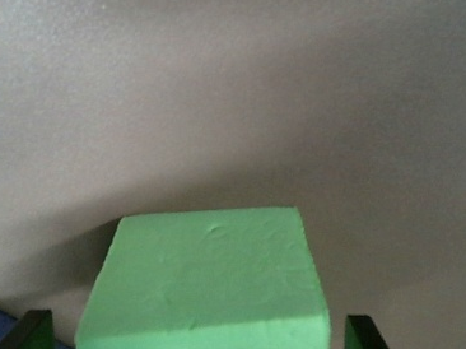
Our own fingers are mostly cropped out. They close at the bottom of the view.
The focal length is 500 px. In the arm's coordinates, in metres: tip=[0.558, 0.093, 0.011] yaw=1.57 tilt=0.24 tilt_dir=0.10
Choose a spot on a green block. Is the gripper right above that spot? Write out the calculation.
Green block: at (203, 335)
Where the gripper would land: (199, 339)
Offset right in the image ≈ 0.004 m
Offset up in the image ≈ 0.036 m
Image right, in the arm's axes = (cos(yaw), sin(yaw)) = (cos(1.57), sin(1.57)) = (0.001, 1.000)
Image up, in the arm's axes = (-sin(yaw), cos(yaw)) = (-1.000, 0.001)
Move = offset right × image right + offset up × image up = 0.004 × (0.001, 1.000) + 0.036 × (-1.000, 0.001) = (-0.036, 0.004) m
New position = tip + move = (0.558, 0.093) + (-0.036, 0.004) = (0.522, 0.097) m
Distance to move = √((-0.036)² + 0.004²) = 0.036 m
Lined up (within 0.02 m)? 0.036 ≥ 0.02, so no
